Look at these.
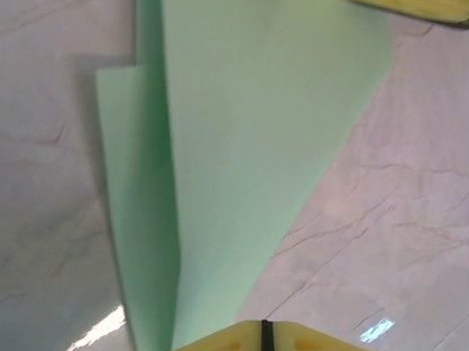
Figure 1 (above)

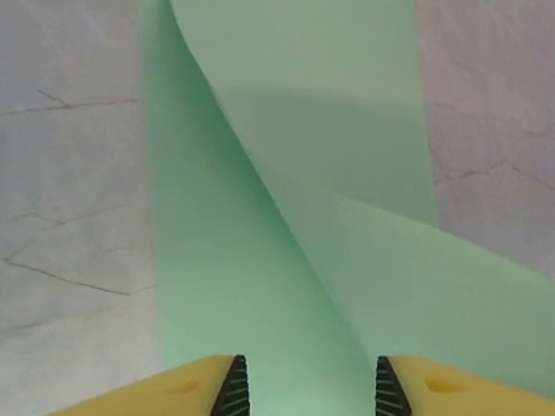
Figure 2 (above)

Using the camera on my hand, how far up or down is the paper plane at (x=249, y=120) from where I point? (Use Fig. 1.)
Up 1.3 inches

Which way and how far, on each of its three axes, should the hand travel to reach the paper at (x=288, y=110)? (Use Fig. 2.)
Left 0.2 inches, up 0.5 inches, forward 3.9 inches

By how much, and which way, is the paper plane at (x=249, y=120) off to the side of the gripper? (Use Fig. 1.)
Left 0.2 inches

